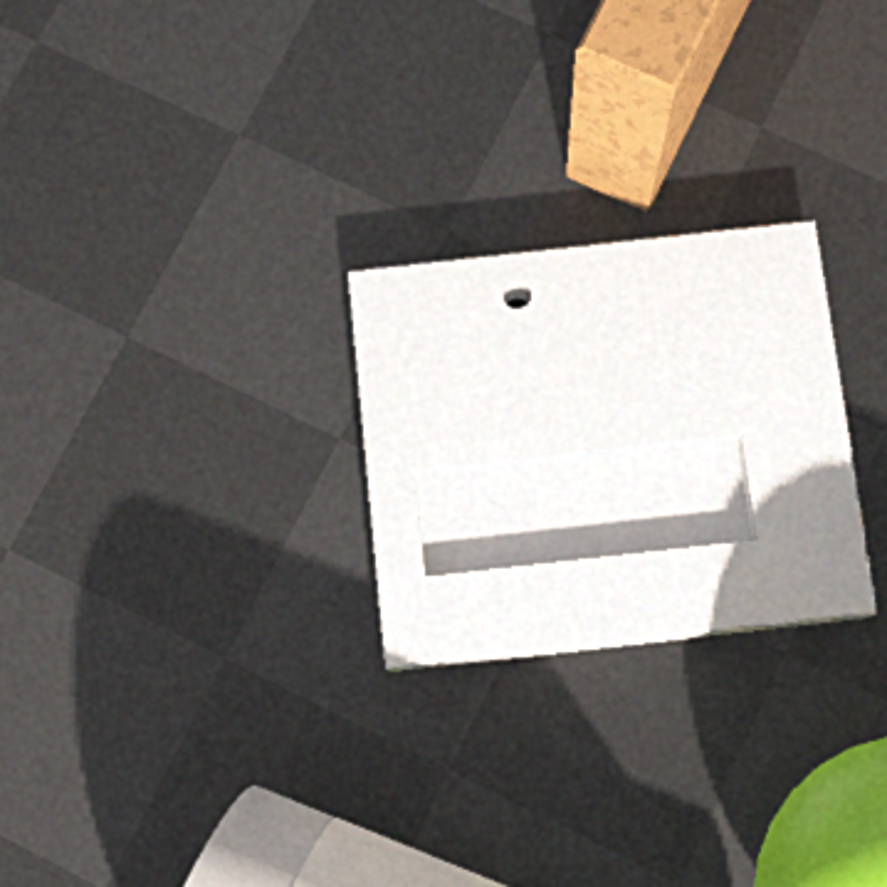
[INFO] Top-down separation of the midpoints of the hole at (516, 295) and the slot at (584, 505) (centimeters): 4.3
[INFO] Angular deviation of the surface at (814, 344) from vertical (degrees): 90
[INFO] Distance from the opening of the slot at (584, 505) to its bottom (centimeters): 0.5
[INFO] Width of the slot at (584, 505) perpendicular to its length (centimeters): 2.0
